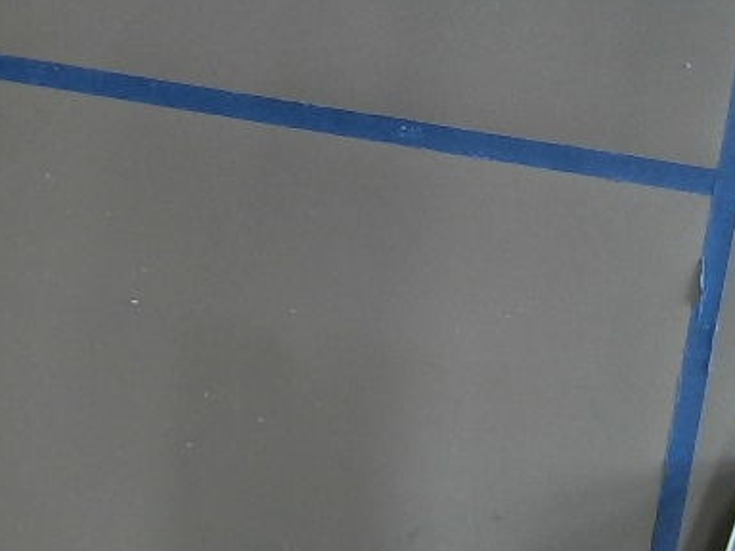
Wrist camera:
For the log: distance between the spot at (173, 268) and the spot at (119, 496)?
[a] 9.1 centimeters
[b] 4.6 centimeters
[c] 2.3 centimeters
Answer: a
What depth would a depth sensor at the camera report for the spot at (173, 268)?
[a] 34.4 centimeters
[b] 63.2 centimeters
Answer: a
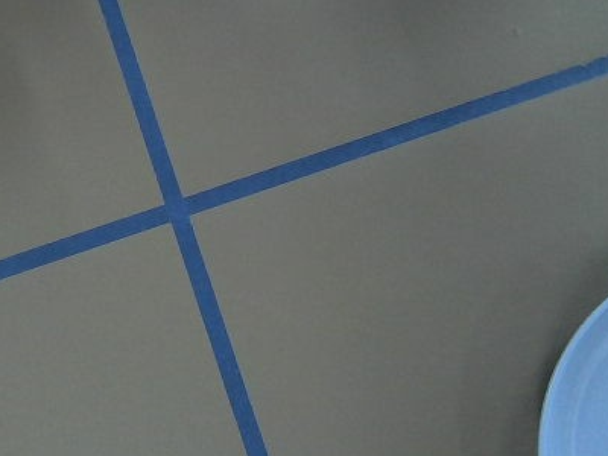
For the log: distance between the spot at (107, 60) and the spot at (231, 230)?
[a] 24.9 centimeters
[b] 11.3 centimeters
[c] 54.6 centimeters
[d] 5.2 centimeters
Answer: b
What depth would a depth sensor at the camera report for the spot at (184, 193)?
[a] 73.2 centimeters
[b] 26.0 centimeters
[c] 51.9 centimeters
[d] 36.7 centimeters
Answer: d
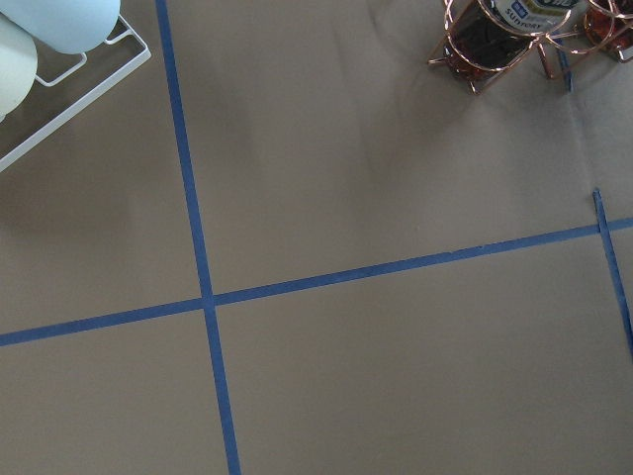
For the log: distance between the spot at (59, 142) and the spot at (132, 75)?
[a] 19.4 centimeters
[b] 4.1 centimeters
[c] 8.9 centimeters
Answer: c
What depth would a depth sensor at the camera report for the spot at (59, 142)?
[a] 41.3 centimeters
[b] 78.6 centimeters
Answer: a
